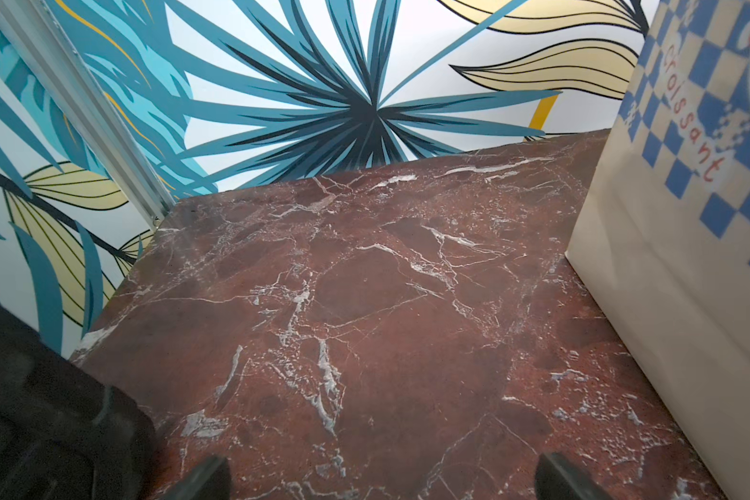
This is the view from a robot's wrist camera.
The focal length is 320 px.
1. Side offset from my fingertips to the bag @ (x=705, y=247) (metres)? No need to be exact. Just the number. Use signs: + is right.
+0.13
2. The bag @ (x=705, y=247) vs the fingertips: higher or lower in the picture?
higher
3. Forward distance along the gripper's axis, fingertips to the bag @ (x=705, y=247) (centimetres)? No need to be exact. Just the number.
6
